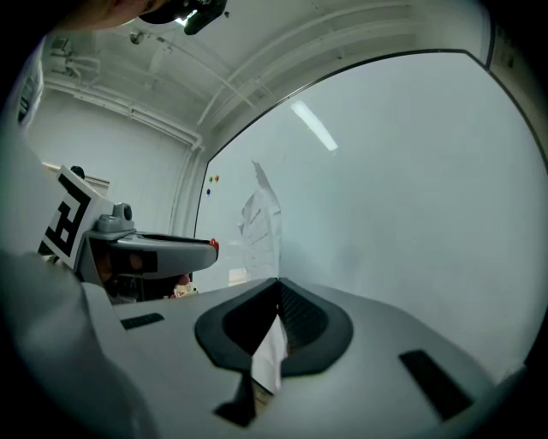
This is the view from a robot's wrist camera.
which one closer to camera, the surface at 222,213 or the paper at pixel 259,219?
The paper at pixel 259,219.
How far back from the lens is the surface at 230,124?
214.3 centimetres.
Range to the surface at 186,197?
201.9 centimetres.
